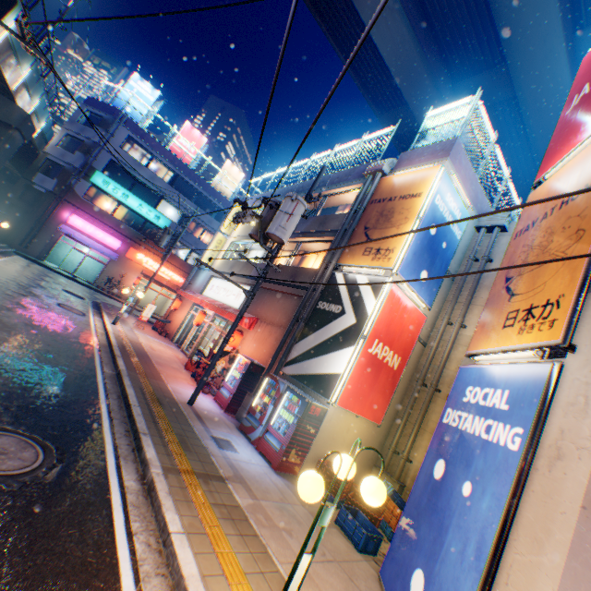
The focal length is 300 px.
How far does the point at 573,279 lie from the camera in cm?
430

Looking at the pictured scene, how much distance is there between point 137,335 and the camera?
16172 mm

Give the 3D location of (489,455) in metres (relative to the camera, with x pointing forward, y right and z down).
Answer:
(4.22, 2.78, 2.29)

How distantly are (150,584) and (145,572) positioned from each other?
18cm

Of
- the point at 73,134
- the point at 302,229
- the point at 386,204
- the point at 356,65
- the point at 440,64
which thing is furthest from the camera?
the point at 73,134

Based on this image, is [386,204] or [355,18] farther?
[355,18]

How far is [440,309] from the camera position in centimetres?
1184

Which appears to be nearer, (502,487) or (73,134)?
(502,487)

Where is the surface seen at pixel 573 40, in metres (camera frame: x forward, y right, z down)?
(16.45, 15.50, -14.22)

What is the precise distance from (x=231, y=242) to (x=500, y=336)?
19.4 meters

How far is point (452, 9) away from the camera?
59.3 ft

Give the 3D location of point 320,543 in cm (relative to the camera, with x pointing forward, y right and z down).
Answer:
(578, 50, 485)

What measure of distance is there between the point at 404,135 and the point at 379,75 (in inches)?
237

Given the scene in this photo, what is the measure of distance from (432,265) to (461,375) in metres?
5.75

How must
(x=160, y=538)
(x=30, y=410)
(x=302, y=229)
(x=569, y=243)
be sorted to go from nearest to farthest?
1. (x=160, y=538)
2. (x=569, y=243)
3. (x=30, y=410)
4. (x=302, y=229)

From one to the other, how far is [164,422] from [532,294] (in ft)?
27.4

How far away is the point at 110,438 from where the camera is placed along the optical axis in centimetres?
593

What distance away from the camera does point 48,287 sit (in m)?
17.5

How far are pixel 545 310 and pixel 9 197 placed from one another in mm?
37699

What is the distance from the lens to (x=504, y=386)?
183 inches

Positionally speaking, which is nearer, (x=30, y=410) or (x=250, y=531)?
(x=250, y=531)

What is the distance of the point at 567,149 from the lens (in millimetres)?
6426

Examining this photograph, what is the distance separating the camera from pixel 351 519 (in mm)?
6699
